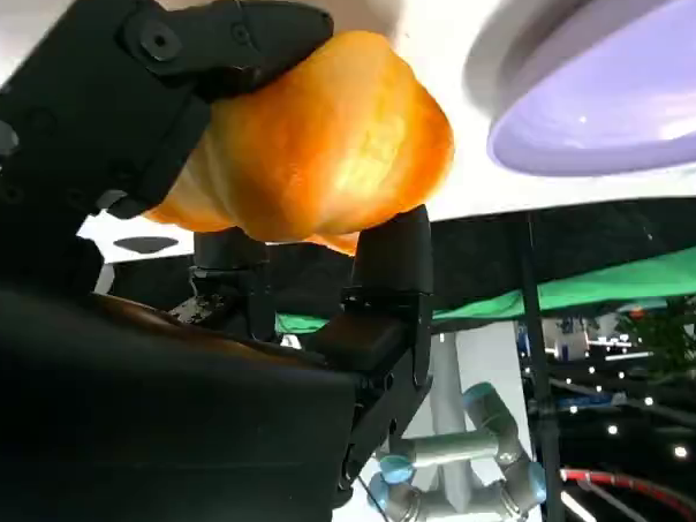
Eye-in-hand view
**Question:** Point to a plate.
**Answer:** x=606, y=110

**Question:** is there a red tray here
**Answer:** no

